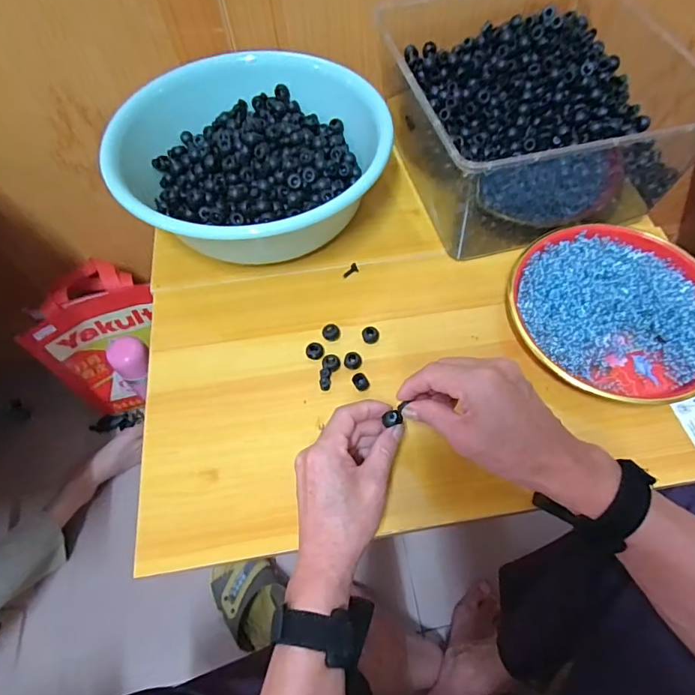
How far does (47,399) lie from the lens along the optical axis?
0.973 metres

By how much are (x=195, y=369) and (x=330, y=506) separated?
0.693ft

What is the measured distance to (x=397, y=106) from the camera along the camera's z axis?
1.954ft

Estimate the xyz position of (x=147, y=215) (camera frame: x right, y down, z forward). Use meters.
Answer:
(-0.187, -0.123, 0.464)

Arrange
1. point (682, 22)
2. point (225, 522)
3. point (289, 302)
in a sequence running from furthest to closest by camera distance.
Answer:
point (682, 22), point (289, 302), point (225, 522)

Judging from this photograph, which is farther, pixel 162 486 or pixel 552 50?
pixel 552 50

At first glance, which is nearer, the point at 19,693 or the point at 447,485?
the point at 447,485

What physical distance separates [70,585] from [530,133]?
973 millimetres

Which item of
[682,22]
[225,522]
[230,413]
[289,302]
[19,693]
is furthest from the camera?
[19,693]

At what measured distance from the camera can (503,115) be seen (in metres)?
0.555

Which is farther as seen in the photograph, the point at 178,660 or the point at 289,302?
the point at 178,660

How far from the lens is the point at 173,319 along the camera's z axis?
19.75 inches

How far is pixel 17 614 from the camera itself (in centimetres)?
76.7

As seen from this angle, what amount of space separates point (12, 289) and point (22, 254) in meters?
0.064

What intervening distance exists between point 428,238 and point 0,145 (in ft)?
1.808

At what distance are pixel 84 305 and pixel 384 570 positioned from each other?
66.3 cm

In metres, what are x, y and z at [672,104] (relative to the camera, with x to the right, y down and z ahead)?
(0.491, -0.364, 0.698)

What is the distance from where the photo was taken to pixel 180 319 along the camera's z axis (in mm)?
503

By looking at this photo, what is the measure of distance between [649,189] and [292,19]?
0.446m

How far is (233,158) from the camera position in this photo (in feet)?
1.719

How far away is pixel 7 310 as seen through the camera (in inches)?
33.61

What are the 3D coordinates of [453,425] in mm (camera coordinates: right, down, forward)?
(78, 57, 333)

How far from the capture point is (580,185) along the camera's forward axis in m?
0.506
